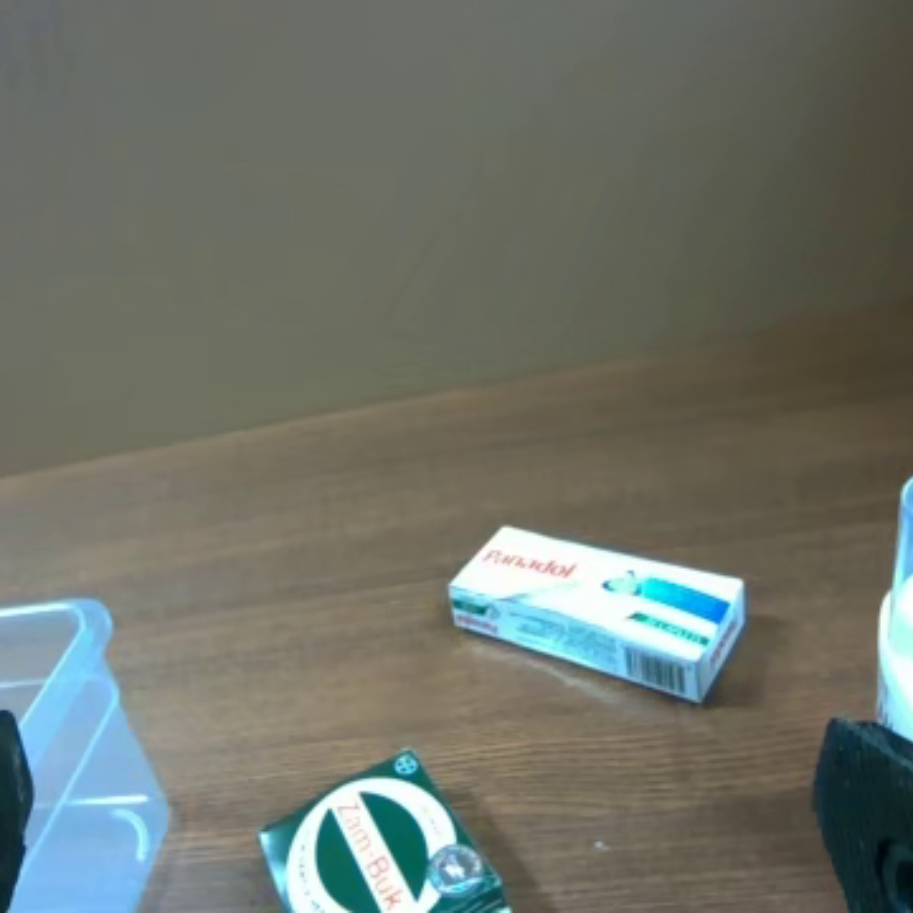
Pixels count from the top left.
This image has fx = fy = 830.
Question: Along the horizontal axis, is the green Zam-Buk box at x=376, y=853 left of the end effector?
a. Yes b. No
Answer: a. Yes

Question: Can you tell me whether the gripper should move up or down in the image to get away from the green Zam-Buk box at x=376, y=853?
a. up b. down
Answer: a. up

